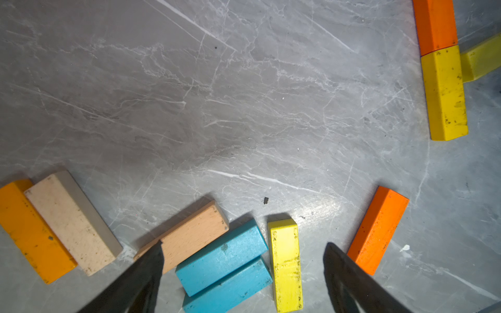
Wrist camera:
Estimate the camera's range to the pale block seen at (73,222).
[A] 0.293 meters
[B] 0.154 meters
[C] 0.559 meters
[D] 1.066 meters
B
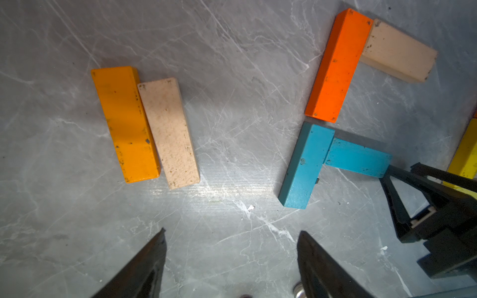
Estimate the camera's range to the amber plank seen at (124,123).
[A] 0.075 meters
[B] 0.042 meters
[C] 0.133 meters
C
